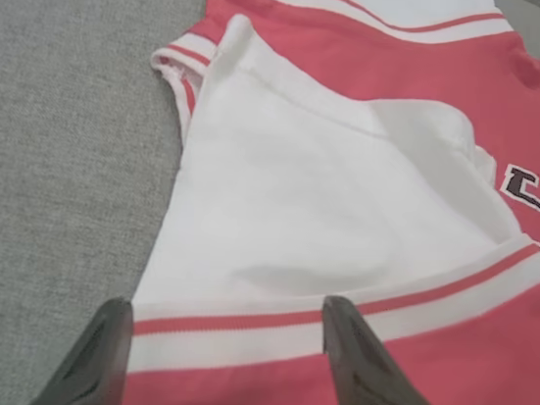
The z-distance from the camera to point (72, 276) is 12.9 centimeters.
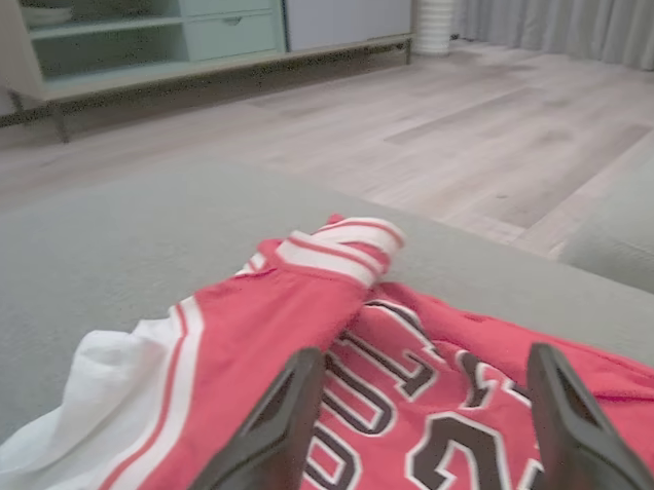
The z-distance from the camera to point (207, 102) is 235.8 centimeters.
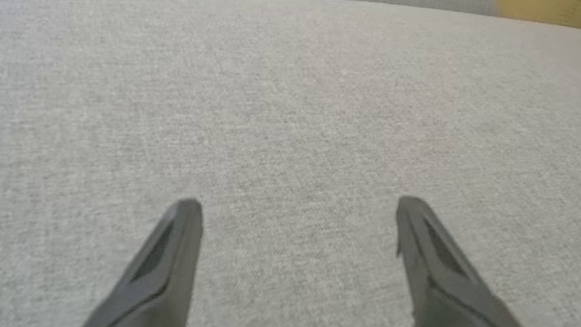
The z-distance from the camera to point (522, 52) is 35.1 centimeters.
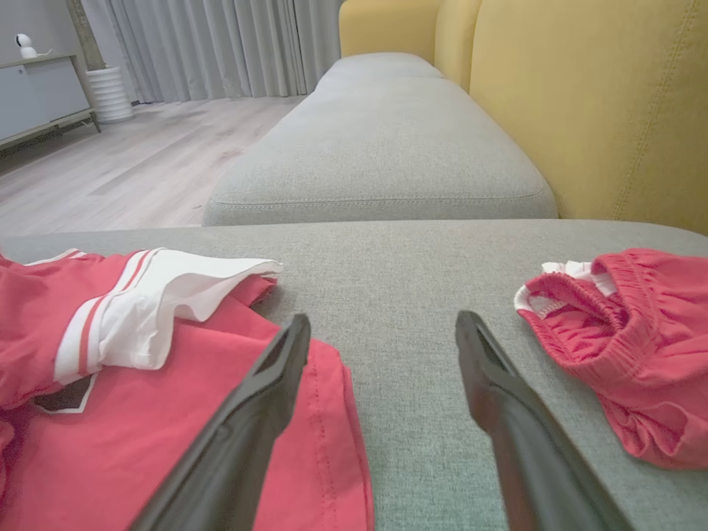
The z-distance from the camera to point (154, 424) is 17.0 centimeters.
